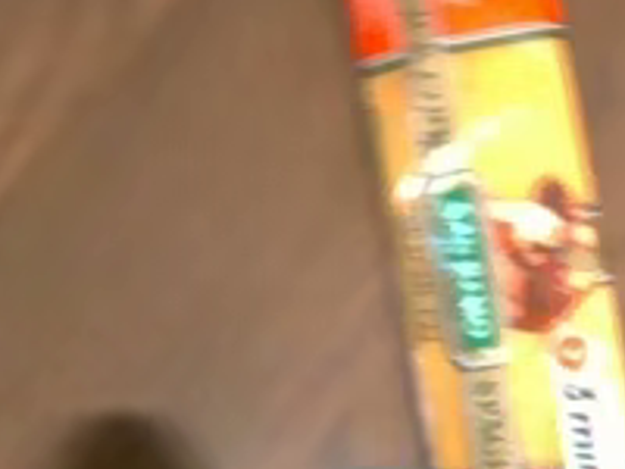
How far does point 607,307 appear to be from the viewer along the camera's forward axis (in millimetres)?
407

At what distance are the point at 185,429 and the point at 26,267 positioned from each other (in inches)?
4.00

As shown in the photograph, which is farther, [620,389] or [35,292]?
[35,292]

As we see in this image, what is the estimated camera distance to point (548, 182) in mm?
409

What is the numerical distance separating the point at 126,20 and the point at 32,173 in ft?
0.262

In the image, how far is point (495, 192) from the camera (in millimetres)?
409

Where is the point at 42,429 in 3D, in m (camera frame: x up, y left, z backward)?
(-0.087, 0.120, -0.451)

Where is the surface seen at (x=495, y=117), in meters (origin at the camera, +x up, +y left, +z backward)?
(0.047, -0.074, -0.412)

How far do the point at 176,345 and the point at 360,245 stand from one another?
0.092 m

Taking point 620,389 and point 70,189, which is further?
point 70,189

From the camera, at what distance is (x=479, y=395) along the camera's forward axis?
16.00 inches

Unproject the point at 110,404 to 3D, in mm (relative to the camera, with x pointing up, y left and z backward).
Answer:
(-76, 89, -449)

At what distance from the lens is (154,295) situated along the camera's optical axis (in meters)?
0.449

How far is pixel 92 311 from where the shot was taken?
1.482 feet

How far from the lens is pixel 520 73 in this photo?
0.413 meters

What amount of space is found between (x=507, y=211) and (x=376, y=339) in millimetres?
81

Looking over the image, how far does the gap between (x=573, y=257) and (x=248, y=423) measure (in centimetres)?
15.6

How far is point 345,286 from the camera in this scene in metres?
0.441

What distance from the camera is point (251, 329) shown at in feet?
1.458

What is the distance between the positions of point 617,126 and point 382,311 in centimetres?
12.8
